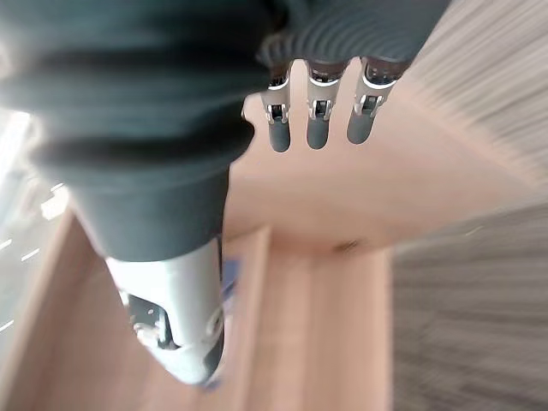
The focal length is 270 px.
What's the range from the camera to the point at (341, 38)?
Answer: 6.9 cm
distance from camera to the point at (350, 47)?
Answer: 7.2 cm
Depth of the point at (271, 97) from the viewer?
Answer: 15.6 cm
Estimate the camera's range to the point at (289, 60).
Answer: 7.3 cm
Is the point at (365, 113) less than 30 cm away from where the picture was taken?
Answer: Yes
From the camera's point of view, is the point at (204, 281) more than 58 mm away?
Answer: Yes
